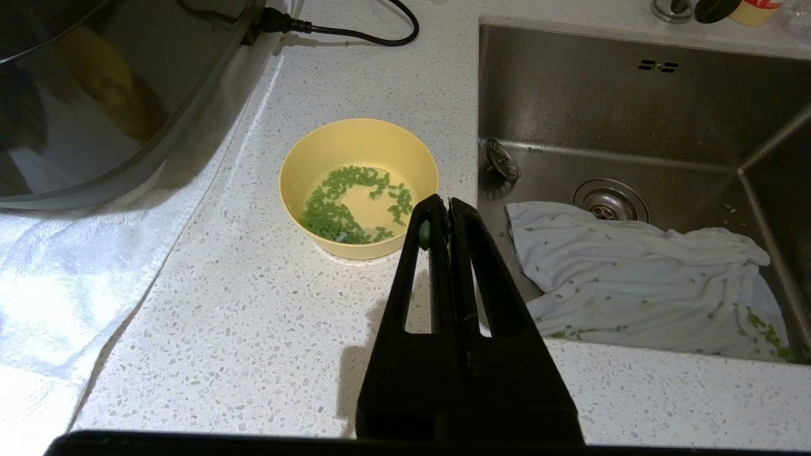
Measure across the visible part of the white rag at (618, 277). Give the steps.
Actual size ~ 33.1 cm
Opposite edges: (518, 267), (773, 293)
Size in pixels = sqrt((773 - 518)**2 + (293 - 267)**2) = 256 px
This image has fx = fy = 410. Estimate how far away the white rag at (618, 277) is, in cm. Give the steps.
Distance from the camera = focal length * actual size / size in pixels = 410 * 33.1 / 256 = 53.0 cm
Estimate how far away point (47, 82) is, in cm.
19.0
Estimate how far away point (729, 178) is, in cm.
60.9
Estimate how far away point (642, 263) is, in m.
0.52
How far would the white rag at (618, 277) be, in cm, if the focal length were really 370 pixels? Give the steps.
Distance from the camera = focal length * actual size / size in pixels = 370 * 33.1 / 256 = 47.8 cm
